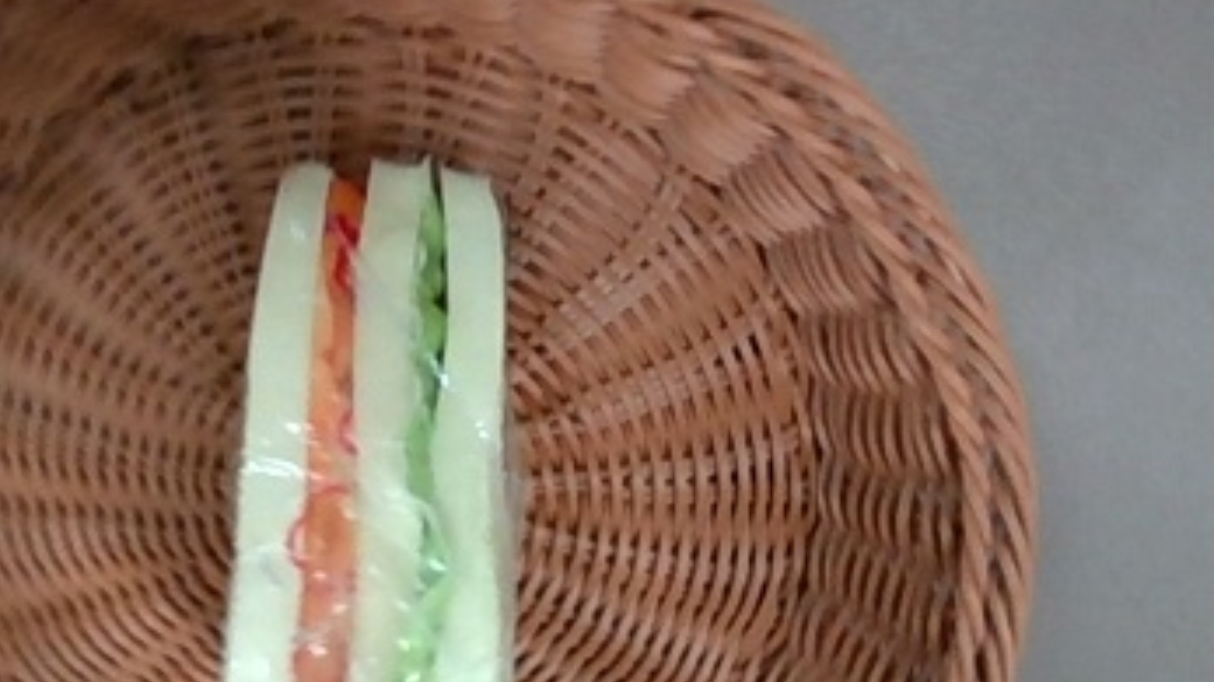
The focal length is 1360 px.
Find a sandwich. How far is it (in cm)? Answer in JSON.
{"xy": [365, 568], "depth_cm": 24.5}
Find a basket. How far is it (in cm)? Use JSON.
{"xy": [827, 253], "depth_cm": 28.3}
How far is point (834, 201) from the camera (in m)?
0.268
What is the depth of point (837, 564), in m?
0.318
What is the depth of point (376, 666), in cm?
23.8
